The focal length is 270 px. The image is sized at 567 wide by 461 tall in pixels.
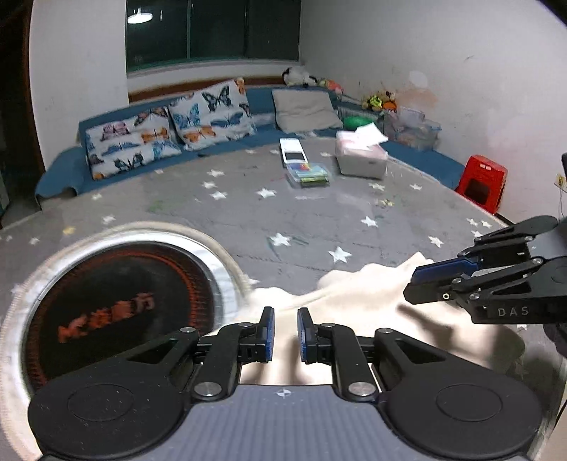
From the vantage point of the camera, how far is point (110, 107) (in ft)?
4.562

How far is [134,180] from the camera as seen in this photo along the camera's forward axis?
43.1 cm

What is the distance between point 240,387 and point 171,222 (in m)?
0.302

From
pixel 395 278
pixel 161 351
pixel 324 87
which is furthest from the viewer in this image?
pixel 324 87

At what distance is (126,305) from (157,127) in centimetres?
169.3

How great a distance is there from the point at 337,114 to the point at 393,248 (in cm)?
237.0

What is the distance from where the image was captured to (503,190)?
141.8 centimetres

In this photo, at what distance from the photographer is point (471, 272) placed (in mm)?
164

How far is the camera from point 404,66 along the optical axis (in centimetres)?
169.7

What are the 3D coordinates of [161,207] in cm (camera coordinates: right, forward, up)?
(-18.1, 35.0, 6.1)

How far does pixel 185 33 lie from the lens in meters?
1.823

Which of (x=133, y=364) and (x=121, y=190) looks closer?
(x=133, y=364)

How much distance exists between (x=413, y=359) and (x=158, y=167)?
60.51 inches

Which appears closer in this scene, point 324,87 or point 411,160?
point 411,160

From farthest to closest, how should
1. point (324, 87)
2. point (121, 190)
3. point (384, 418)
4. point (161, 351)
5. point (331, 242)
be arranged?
point (324, 87), point (121, 190), point (331, 242), point (161, 351), point (384, 418)

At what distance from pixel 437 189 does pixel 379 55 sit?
2.242 m

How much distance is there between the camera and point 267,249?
0.282 meters

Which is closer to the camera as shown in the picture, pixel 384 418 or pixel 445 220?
pixel 384 418

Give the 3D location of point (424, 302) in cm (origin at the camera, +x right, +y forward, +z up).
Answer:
(10.6, 17.7, -4.0)

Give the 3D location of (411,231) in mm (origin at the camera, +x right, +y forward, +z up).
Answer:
(167, 320, 23)

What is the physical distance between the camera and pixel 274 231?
1.012 feet

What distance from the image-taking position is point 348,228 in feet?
1.047

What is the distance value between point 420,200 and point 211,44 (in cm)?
281.5
